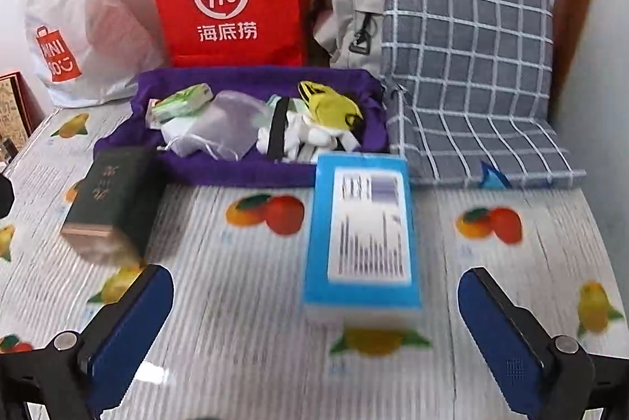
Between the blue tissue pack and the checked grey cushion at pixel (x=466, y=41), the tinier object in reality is the blue tissue pack.
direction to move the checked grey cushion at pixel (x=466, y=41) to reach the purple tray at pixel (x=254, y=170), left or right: left
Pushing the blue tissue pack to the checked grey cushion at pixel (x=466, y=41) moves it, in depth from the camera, farther
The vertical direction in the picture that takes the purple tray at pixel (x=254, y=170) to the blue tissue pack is down.
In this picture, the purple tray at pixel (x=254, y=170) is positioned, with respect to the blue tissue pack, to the left.
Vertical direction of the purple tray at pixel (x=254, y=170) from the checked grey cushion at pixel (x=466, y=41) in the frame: down
